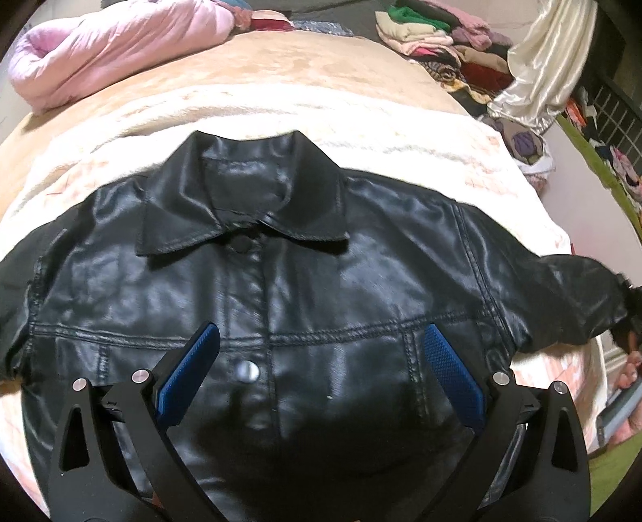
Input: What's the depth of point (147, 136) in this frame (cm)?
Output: Approx. 27.1cm
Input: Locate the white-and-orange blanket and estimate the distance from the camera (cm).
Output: (361, 132), 32.5cm
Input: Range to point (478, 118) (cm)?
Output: Approx. 110.3cm
